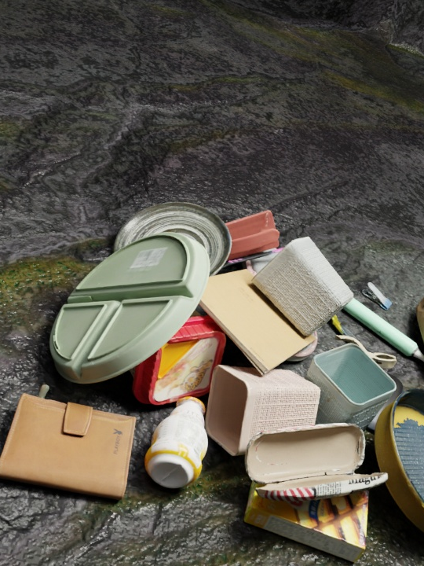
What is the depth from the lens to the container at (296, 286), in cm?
104.0
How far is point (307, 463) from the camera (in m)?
0.781
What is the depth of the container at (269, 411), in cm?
88.1
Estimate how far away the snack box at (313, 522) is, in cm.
83.8
